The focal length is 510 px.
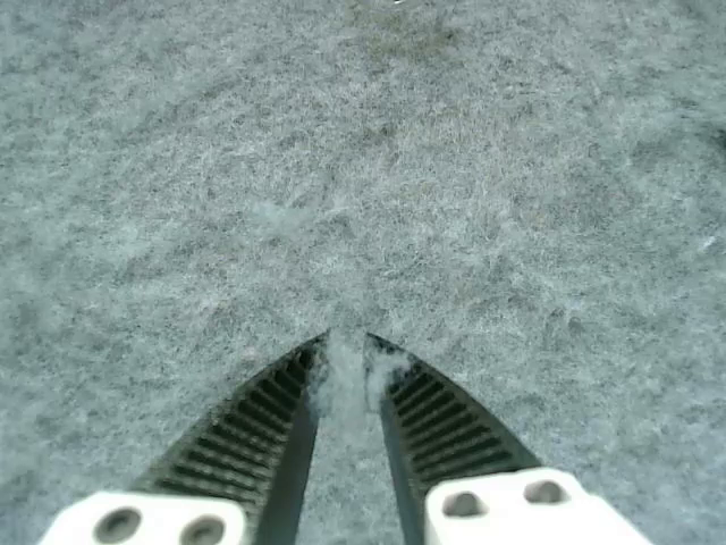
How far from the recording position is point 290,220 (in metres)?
0.176

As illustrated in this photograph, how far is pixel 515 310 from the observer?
0.171 m

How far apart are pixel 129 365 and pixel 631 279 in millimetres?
167

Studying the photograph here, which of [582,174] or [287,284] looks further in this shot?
[582,174]

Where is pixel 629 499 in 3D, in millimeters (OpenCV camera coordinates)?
(80, 68, 154)

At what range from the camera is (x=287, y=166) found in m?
0.182

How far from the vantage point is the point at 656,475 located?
6.19 inches

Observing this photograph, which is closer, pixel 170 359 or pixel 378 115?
pixel 170 359

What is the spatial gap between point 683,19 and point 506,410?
18.5 centimetres

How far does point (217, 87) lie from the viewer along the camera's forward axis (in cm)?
19.0

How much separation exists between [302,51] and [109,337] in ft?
0.410

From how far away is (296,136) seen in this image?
18.6cm

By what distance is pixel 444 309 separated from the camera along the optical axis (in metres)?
0.170

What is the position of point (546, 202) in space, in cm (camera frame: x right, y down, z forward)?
(6.6, -2.5, 18.4)

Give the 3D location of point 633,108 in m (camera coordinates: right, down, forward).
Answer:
(0.105, -0.063, 0.200)

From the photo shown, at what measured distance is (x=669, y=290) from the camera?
177mm

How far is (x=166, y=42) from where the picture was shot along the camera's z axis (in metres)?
0.195

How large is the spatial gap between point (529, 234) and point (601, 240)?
26 mm

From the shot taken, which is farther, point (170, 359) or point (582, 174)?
point (582, 174)

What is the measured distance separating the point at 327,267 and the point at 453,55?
10.1 cm

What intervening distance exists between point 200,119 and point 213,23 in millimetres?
44
